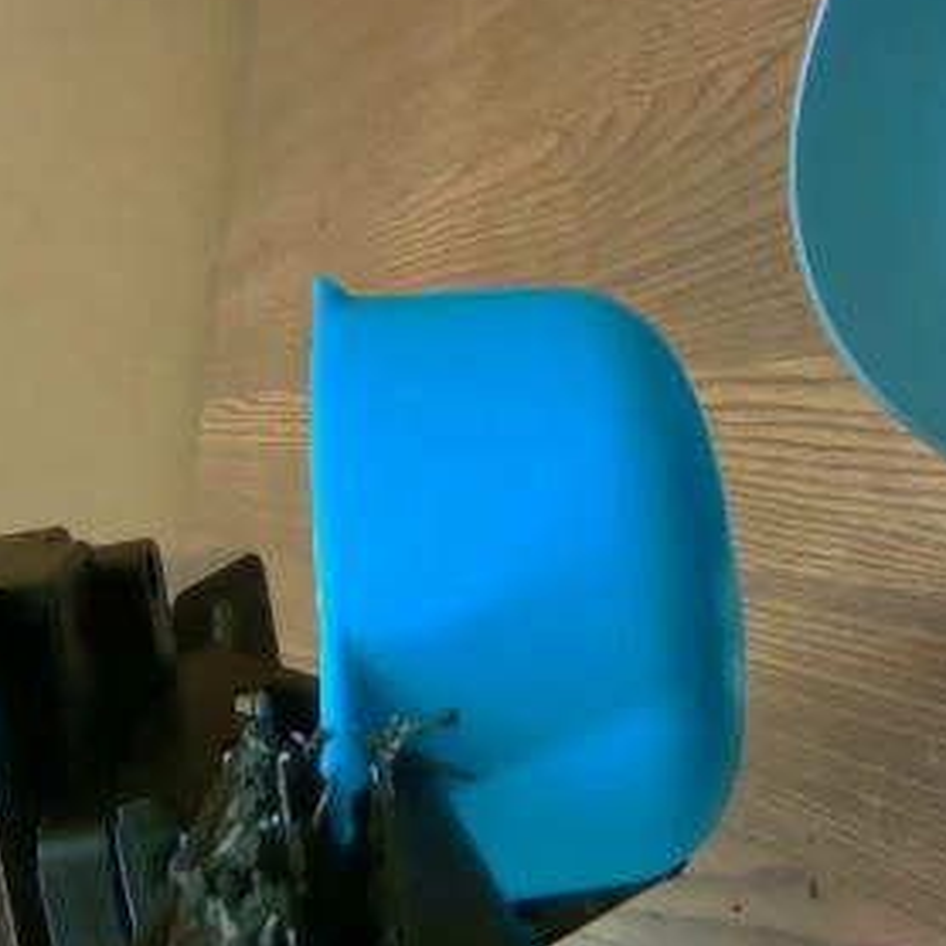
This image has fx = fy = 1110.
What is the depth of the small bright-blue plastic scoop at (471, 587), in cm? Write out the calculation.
Actual span ≈ 4.5 cm
Edge pixels: (320, 594), (731, 577)
Span in the image = √((731 - 320)² + (594 - 577)²) = 411 px
Distance from the camera = focal length × actual span / span in the image = 1110 × 4.5 / 411 = 12.2 cm
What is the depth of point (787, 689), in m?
0.362
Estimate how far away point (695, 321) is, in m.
0.424
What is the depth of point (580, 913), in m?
0.148
